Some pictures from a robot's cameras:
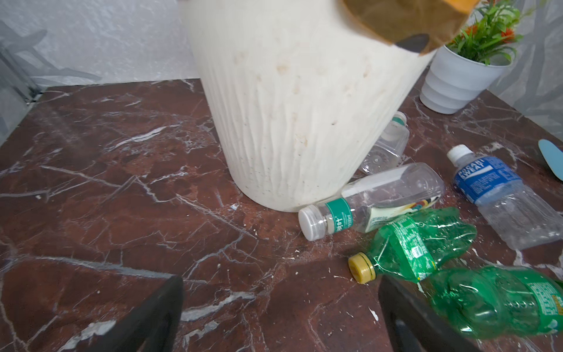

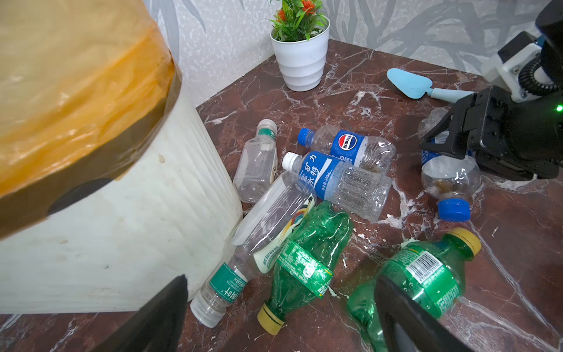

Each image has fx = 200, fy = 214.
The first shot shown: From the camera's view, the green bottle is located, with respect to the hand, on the right.
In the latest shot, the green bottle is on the right.
